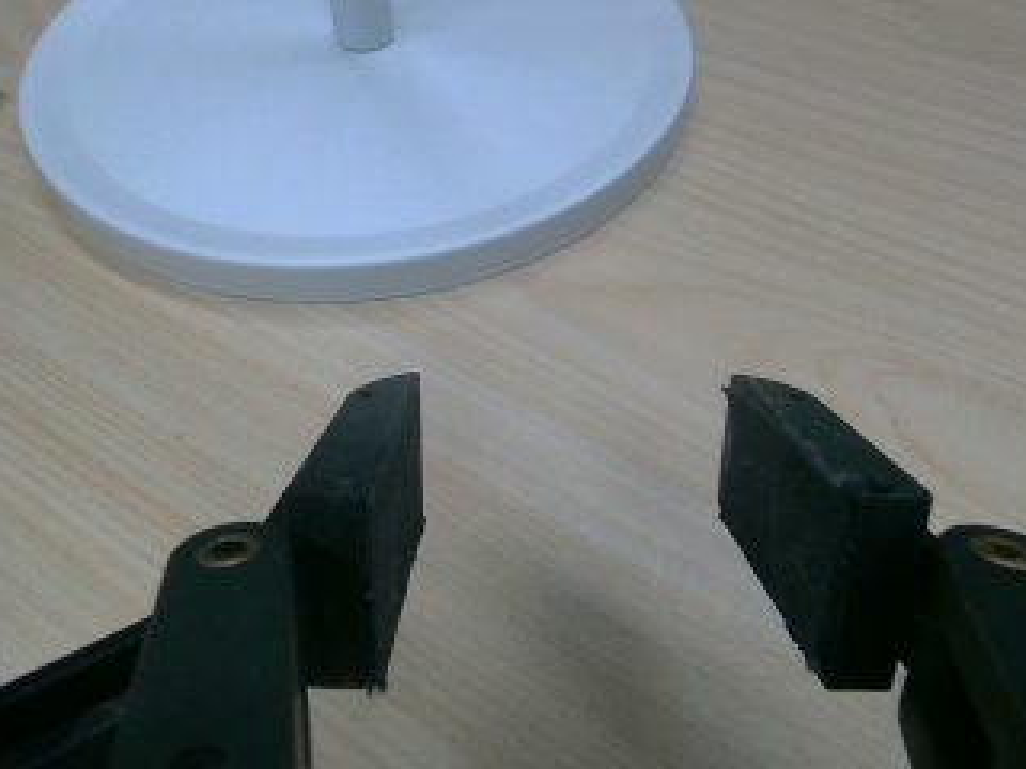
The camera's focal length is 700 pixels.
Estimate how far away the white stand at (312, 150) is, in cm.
19.4
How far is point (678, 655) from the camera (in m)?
0.128
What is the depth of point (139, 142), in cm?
19.5
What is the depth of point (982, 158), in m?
0.208
